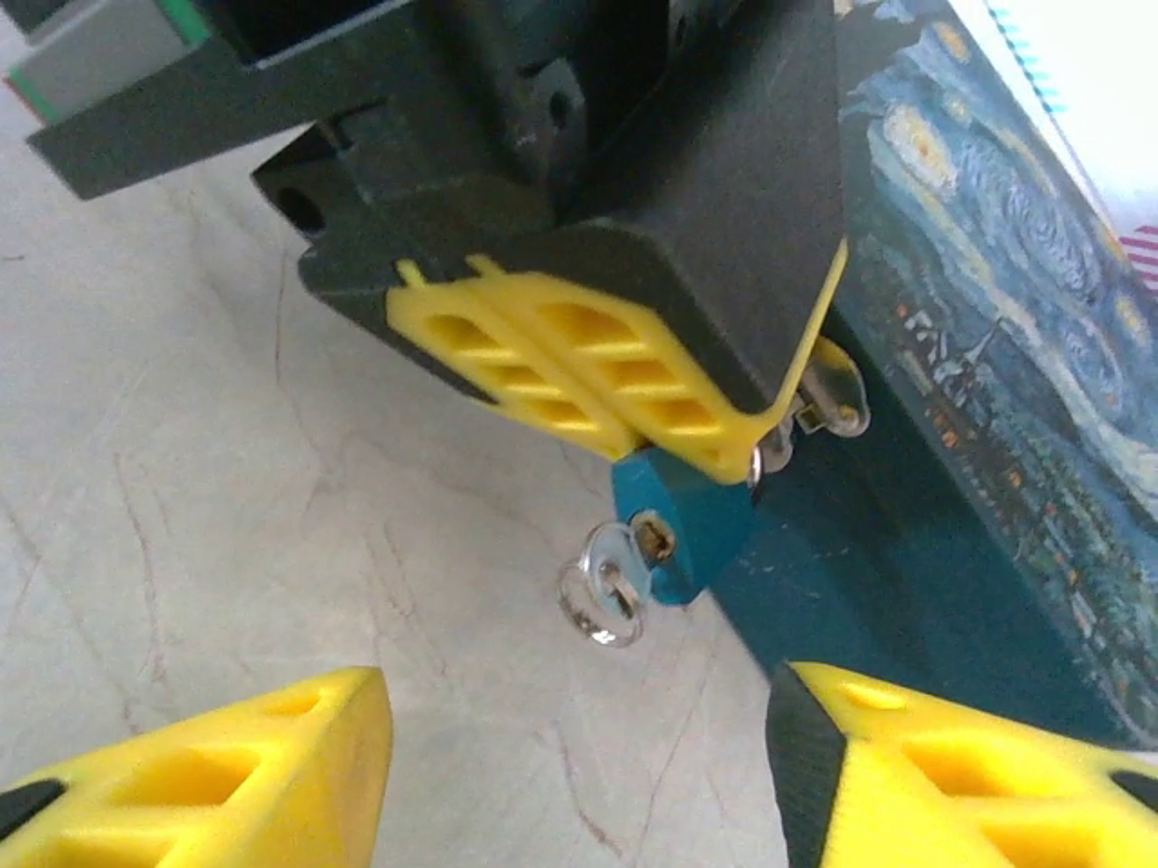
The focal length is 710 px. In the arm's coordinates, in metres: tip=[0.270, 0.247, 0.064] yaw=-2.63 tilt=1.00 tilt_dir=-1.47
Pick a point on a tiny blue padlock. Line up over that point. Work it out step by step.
Tiny blue padlock: at (679, 516)
Spot straight below the gripper: (432, 722)
Offset right in the picture ≈ 0.014 m
Offset up in the picture ≈ 0.027 m
Picture right, in the arm's axes = (cos(yaw), sin(yaw)) = (cos(-2.63), sin(-2.63)) = (-0.872, -0.490)
Picture up, in the arm's axes = (-sin(yaw), cos(yaw)) = (0.490, -0.872)
Move = offset right × picture right + offset up × picture up = 0.014 × (-0.872, -0.490) + 0.027 × (0.490, -0.872) = (0.001, -0.030) m
Target = tip + move = (0.270, 0.247) + (0.001, -0.030) = (0.271, 0.217) m
Distance to move = √(0.001² + (-0.030)²) = 0.030 m
Already lined up (within 0.02 m)? 0.030 ≥ 0.02, so no
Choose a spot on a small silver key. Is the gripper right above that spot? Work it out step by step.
Small silver key: at (607, 575)
Spot straight below the gripper: (432, 722)
Offset right in the picture ≈ 0.003 m
Offset up in the picture ≈ 0.018 m
Picture right, in the arm's axes = (cos(yaw), sin(yaw)) = (cos(-2.63), sin(-2.63)) = (-0.872, -0.490)
Picture up, in the arm's axes = (-sin(yaw), cos(yaw)) = (0.490, -0.872)
Move = offset right × picture right + offset up × picture up = 0.003 × (-0.872, -0.490) + 0.018 × (0.490, -0.872) = (0.006, -0.017) m
Target = tip + move = (0.270, 0.247) + (0.006, -0.017) = (0.276, 0.230) m
Distance to move = √(0.006² + (-0.017)²) = 0.018 m
Lined up (within 0.02 m)? 0.018 < 0.02, so yes
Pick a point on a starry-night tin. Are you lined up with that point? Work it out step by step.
Starry-night tin: at (977, 362)
Spot straight below the gripper: (432, 722)
Offset right in the picture ≈ 0.074 m
Offset up in the picture ≈ 0.062 m
Picture right, in the arm's axes = (cos(yaw), sin(yaw)) = (cos(-2.63), sin(-2.63)) = (-0.872, -0.490)
Picture up, in the arm's axes = (-sin(yaw), cos(yaw)) = (0.490, -0.872)
Move = offset right × picture right + offset up × picture up = 0.074 × (-0.872, -0.490) + 0.062 × (0.490, -0.872) = (-0.034, -0.090) m
Target = tip + move = (0.270, 0.247) + (-0.034, -0.090) = (0.236, 0.157) m
Distance to move = √((-0.034)² + (-0.090)²) = 0.096 m
Lined up (within 0.02 m)? 0.096 ≥ 0.02, so no
